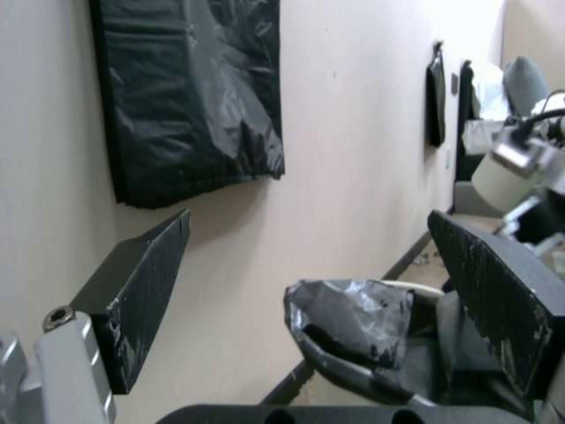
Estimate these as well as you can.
Give me the depth of point (242, 306). Give it in cm.
=> 55.3 centimetres
Give me the depth of point (367, 230). Give it in cm.
=> 94.4 centimetres
Give me the depth of point (384, 143). Give it in cm.
=> 98.7 centimetres
Give me the depth of point (210, 323). Give it in cm.
=> 50.0 centimetres
Give me the depth of point (345, 75). Give it in cm.
=> 76.3 centimetres
Give me the depth of point (25, 319). Give it in cm.
=> 30.0 centimetres
Tell me the distance from the viewpoint to point (254, 311). Give it in cm.
=> 58.1 centimetres
What distance separates point (384, 143) from point (254, 311)? Give it in cm.
=> 66.5 centimetres
